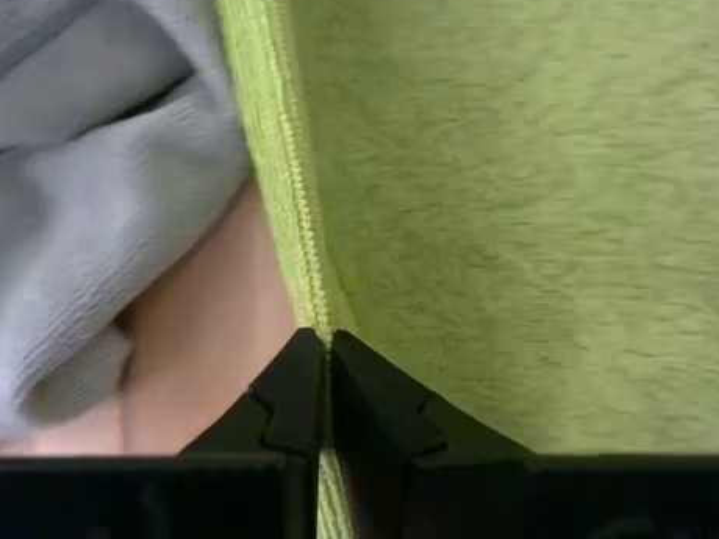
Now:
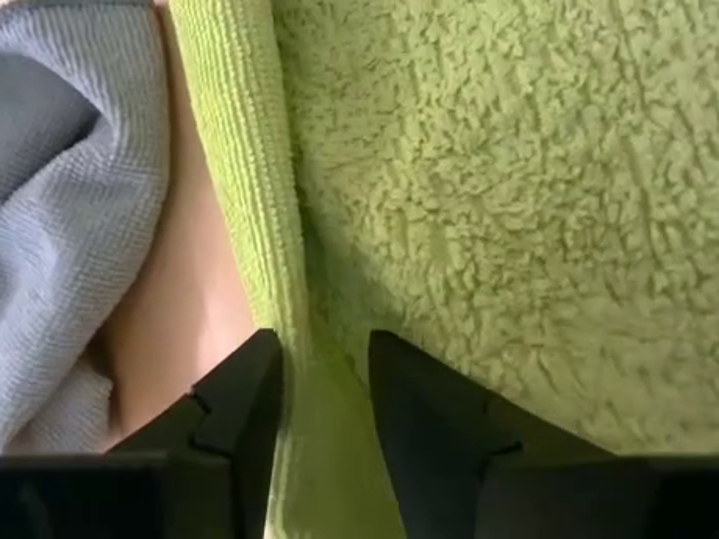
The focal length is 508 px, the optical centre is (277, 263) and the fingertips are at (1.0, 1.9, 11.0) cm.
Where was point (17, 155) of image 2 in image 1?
[107, 98]
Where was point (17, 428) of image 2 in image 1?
[43, 376]
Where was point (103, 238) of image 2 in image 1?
[184, 206]
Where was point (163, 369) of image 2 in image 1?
[188, 346]
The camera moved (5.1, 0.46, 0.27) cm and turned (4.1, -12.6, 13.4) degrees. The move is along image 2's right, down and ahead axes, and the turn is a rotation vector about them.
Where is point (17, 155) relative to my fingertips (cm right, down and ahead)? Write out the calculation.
In image 1: (107, 98)
Lens distortion: small
With the camera's turn undone = (107, 98) rotated by (-4.1, 12.6, -13.4) degrees = (199, 173)
Parallax in x = 199 - 17 = 182 px
Pixels from centre = 199 - 277 = -78 px
Depth = (focal length * move right - pixels from centre * move ahead) / parallax = (508 * 5.1 - (-78) * 0.27) / 182 = (2590.8 - (-21.06)) / 182 = 2611.86 / 182 = 14.4 cm
Right of the camera = (x - centre x) * depth / focal length = (17 - 277) * 14.4 / 508 = -7.4 cm
Down from the camera = (y - centre y) * depth / focal length = (155 - 263) * 14.4 / 508 = -3.1 cm
Offset = (right, down, depth) - fingertips = (-7.4, -3.1, 14.4) - (1.0, 1.9, 11.0) = (-8.4, -5.0, 3.4) cm
Between the fingers? no
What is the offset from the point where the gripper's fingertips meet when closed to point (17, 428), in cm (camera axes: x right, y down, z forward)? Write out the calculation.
In image 1: (43, 376)
Lens distortion: small
With the camera's turn undone = (43, 376) rotated by (-4.1, 12.6, -13.4) degrees = (198, 442)
Parallax in x = 198 - 17 = 181 px
Pixels from centre = 198 - 277 = -79 px
Depth = (focal length * move right - pixels from centre * move ahead) / parallax = (508 * 5.1 - (-79) * 0.27) / 181 = (2590.8 - (-21.33)) / 181 = 2612.13 / 181 = 14.4 cm
Right of the camera = (x - centre x) * depth / focal length = (17 - 277) * 14.4 / 508 = -7.4 cm
Down from the camera = (y - centre y) * depth / focal length = (428 - 263) * 14.4 / 508 = 4.7 cm
Offset = (right, down, depth) - fingertips = (-7.4, 4.7, 14.4) - (1.0, 1.9, 11.0) = (-8.4, 2.8, 3.4) cm
Between the fingers? no
